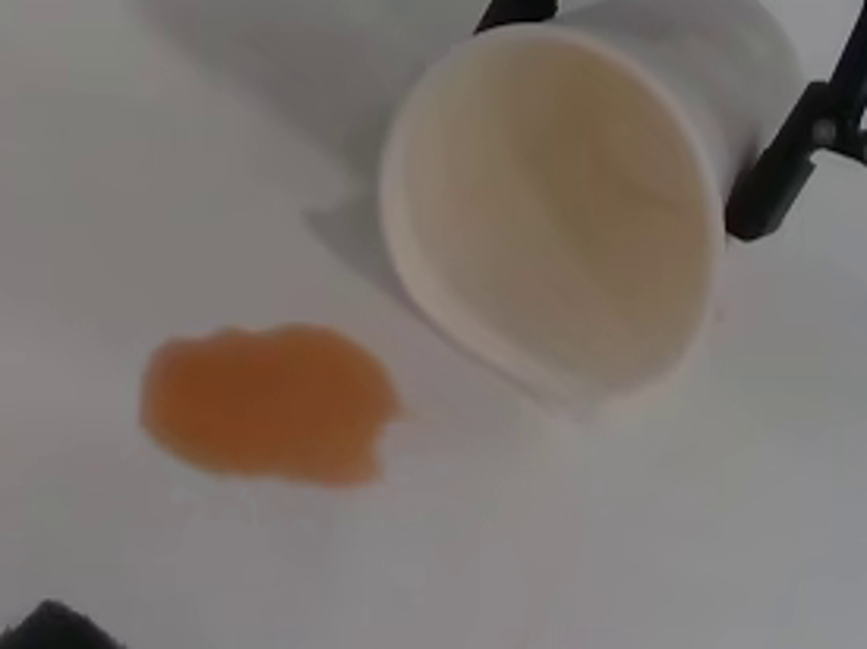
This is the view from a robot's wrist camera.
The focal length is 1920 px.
Okay, and how long is the blot seen at (291, 401), in centimeters? A rough figure will do. Format: JSON
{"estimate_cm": 5}

What's the range from the camera to the blot seen at (291, 401), in centimeters? A rough figure will do. Format: JSON
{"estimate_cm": 35}

Find the depth of the white cup seen at (565, 159). Use centimeters. A rough figure will do. Format: JSON
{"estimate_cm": 39}

